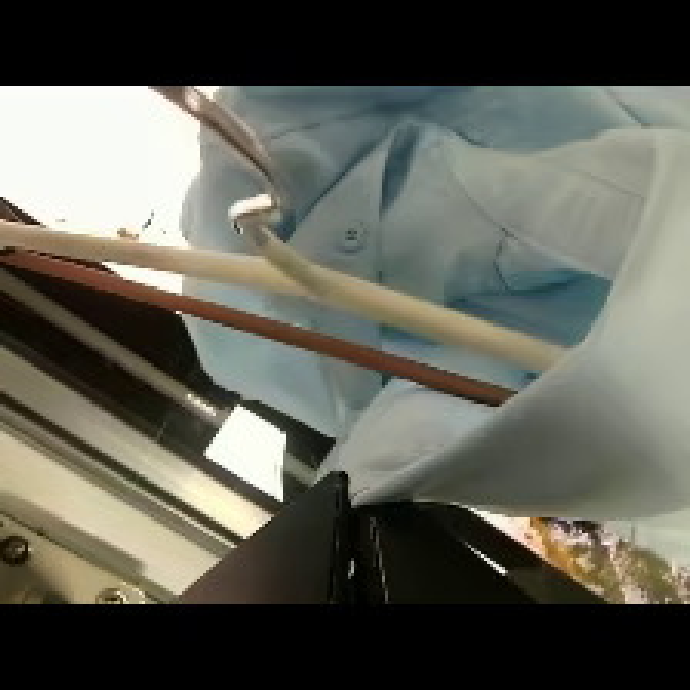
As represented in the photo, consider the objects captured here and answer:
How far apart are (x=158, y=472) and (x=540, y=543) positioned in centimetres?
28.9

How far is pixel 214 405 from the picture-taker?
0.49 meters

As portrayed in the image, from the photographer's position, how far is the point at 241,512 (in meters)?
0.51

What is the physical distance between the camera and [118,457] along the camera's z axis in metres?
0.49

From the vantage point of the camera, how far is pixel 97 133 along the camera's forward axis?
1.501 ft

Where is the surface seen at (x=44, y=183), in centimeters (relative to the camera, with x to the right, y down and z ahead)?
(-16.6, -12.9, 45.6)

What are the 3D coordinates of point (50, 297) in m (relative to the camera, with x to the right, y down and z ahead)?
(-0.166, -0.057, 0.467)

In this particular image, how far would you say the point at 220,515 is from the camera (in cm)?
50.8

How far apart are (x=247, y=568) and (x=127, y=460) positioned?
39.5 cm

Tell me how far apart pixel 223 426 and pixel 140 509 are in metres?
0.08

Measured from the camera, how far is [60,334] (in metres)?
0.47

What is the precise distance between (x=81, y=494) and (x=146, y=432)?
0.06 meters

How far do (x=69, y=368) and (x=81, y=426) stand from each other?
0.135ft

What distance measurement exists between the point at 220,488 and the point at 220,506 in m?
0.01

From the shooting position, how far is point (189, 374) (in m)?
0.48

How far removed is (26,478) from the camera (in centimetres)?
48.0

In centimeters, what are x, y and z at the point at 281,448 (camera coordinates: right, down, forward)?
(-1.4, 4.6, 49.8)

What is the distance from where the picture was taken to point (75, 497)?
48.6 centimetres
